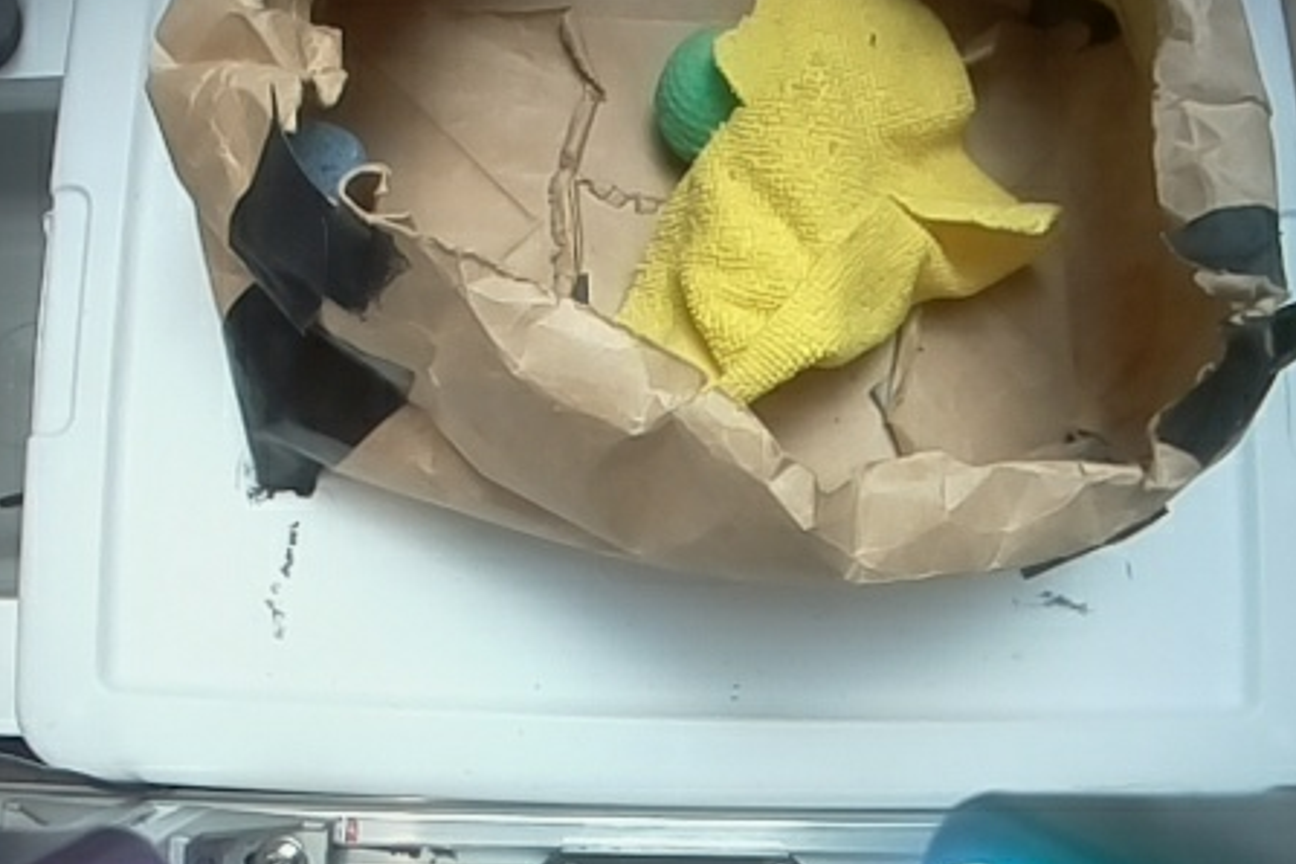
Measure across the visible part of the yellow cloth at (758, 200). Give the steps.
Actual span: about 12.2 cm
Edge pixels: (632, 279), (967, 70)
Apparent span = sqrt((967 - 632)^2 + (279 - 70)^2) = 395 px
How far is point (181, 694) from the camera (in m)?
0.290
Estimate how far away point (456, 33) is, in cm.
30.5
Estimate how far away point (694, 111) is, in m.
0.274
